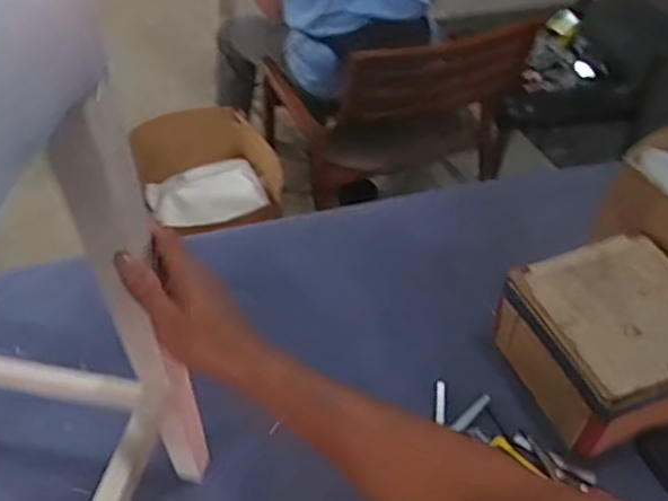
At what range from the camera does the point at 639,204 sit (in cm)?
89.0

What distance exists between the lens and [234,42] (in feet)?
6.311

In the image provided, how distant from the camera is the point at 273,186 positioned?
5.404 ft

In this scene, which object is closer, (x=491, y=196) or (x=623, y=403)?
(x=623, y=403)

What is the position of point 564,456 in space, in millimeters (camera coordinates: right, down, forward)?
(282, 252, 834)

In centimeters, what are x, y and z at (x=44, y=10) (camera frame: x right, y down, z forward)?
(-15.8, -13.1, 37.5)

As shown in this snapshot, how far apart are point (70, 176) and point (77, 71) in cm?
10.0

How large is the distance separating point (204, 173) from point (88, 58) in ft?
4.728

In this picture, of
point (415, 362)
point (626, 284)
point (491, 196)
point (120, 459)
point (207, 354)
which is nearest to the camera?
point (207, 354)

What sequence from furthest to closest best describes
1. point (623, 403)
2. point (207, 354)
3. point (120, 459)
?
point (623, 403), point (120, 459), point (207, 354)

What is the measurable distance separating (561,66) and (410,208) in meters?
1.122

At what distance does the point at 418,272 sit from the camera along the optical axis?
3.834ft

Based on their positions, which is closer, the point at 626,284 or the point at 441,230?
the point at 626,284

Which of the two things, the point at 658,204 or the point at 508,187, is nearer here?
the point at 658,204

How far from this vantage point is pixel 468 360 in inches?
47.77

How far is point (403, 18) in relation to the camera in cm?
158.3

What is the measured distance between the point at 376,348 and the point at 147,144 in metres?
0.983

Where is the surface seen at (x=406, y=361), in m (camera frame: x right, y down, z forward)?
(0.131, 0.200, 1.228)

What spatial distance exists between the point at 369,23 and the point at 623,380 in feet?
3.631

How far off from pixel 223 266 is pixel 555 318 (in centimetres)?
56.5

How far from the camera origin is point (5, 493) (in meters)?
0.796

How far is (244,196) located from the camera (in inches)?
68.55

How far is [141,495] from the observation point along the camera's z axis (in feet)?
2.584
